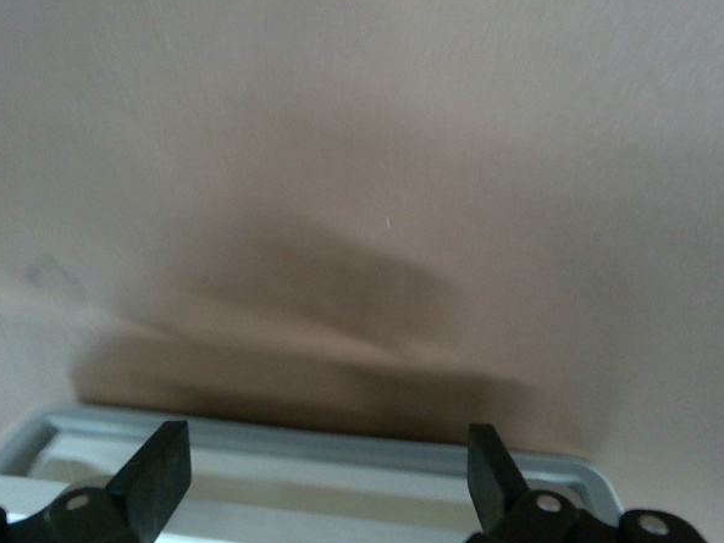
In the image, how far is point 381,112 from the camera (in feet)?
0.523

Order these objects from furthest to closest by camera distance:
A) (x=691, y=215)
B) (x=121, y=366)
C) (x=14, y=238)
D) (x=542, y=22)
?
(x=121, y=366)
(x=14, y=238)
(x=691, y=215)
(x=542, y=22)

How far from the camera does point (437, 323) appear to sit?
0.198 meters

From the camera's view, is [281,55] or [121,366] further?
[121,366]

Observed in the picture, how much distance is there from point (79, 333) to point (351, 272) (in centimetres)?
13.7

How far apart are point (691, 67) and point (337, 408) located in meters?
0.189

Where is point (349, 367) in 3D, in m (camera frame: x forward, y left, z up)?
(0.214, 0.006, -0.044)

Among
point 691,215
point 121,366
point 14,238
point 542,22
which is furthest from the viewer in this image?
point 121,366

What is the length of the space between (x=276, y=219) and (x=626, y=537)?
144 millimetres

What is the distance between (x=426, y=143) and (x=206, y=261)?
0.331ft

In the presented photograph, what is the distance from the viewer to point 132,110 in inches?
6.62

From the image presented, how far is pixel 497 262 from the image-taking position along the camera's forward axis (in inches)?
7.15

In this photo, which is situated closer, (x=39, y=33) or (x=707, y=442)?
(x=39, y=33)

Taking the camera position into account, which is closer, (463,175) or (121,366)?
(463,175)

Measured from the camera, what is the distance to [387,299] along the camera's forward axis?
7.66 inches

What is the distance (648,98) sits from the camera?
5.84 inches

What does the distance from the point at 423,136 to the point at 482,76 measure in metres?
0.026

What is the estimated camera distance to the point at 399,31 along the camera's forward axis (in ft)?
0.482

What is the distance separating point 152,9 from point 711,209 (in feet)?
0.655

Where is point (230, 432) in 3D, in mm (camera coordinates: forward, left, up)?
(227, 63, -78)

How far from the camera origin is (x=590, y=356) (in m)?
0.197

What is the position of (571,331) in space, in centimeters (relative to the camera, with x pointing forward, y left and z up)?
(19.2, -8.5, -2.4)

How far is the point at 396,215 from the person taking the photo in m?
0.176
